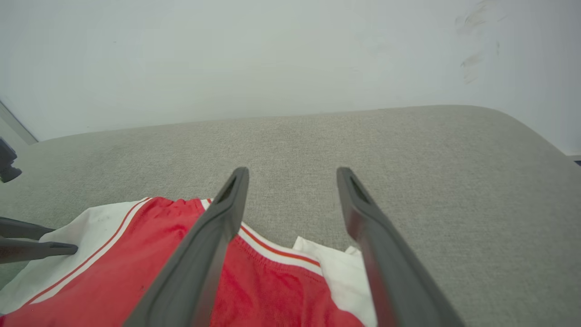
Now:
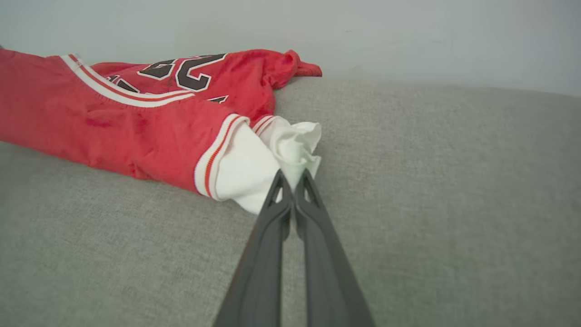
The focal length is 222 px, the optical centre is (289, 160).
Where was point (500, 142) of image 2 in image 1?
[430, 124]
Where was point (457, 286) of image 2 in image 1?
[413, 182]
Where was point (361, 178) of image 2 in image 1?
[351, 147]
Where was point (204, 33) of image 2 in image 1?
[228, 94]
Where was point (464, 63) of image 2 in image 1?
[410, 95]
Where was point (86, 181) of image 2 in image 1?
[178, 171]
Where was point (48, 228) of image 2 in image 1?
[158, 195]
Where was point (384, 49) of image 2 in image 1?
[354, 92]
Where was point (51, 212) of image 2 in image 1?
[157, 188]
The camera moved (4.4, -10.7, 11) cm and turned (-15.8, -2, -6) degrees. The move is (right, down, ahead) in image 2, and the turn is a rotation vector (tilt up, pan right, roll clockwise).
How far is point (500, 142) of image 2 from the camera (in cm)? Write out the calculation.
Same point in image 1: (430, 124)
Lens distortion: too large to triangulate
Depth ≈ 19.9 cm
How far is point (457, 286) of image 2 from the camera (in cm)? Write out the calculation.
Same point in image 1: (413, 182)
Lens distortion: too large to triangulate
Depth ≈ 13.2 cm
